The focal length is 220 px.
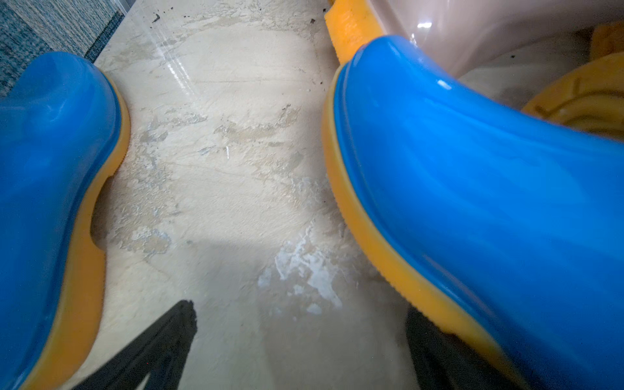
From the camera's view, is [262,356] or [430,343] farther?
[262,356]

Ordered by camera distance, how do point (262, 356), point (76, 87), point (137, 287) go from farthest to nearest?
point (76, 87), point (137, 287), point (262, 356)

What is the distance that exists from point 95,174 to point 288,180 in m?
0.139

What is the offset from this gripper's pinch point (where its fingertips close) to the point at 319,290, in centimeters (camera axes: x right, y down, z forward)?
(1.0, 0.4, 2.9)

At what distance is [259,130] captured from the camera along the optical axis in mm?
185

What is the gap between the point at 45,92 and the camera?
0.158 meters

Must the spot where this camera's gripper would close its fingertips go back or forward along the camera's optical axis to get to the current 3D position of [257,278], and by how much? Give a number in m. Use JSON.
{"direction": "forward", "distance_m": 0.036}

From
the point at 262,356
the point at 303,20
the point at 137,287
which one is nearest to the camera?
the point at 262,356

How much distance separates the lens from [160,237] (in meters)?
0.150

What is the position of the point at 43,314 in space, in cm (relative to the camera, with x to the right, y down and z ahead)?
(-12.0, 5.5, 10.1)

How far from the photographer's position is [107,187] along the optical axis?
174mm

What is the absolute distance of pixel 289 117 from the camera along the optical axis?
0.613ft

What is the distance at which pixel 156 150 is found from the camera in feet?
0.615

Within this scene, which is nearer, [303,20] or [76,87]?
[76,87]

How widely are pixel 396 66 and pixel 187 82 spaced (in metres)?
0.211

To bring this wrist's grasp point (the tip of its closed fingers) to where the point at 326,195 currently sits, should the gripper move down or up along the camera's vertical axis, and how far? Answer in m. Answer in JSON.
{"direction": "up", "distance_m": 0.046}

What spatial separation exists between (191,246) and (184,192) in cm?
4.2

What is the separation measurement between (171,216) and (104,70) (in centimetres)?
22.3

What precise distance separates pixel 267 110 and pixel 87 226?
0.488ft

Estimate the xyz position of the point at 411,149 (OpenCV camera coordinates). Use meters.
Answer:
(0.040, -0.013, 0.079)

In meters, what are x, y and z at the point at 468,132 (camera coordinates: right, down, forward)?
(0.060, -0.019, 0.078)

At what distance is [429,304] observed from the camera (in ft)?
0.251

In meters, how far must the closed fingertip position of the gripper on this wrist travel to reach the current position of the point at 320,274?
0.035

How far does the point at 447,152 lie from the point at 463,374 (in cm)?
6.7

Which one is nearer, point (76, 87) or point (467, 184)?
point (467, 184)

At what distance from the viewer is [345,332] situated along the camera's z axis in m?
0.114

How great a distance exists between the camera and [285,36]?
242mm
